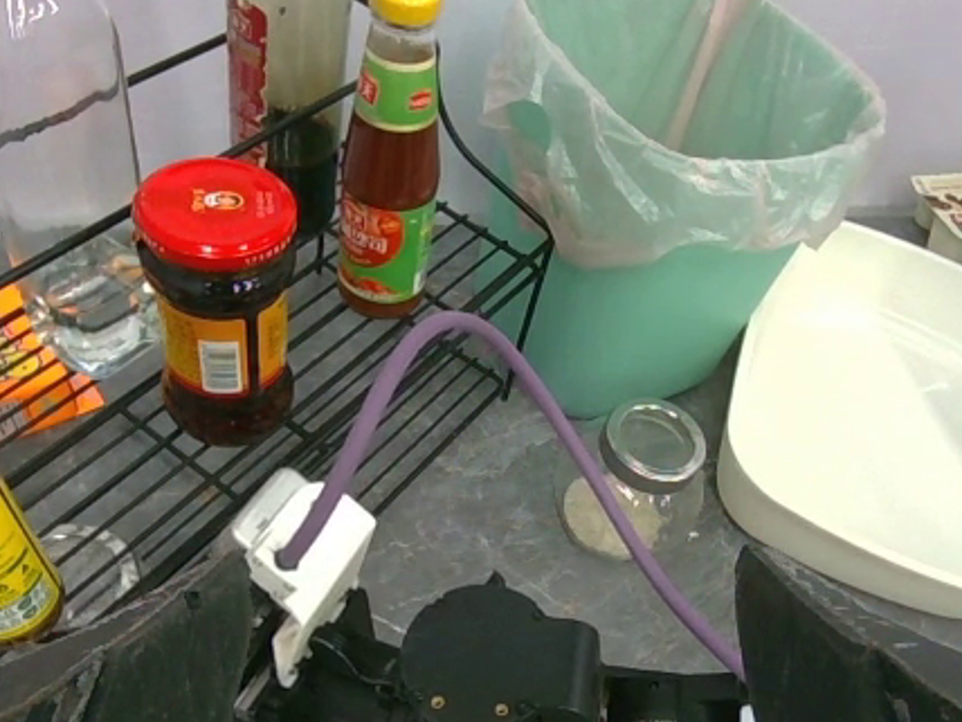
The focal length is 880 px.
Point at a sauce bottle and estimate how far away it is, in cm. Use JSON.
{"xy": [392, 142], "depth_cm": 44.1}
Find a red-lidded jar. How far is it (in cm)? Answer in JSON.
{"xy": [212, 219], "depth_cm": 36.1}
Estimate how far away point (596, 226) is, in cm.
52.3
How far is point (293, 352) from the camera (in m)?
0.685
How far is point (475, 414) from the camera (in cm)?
68.5
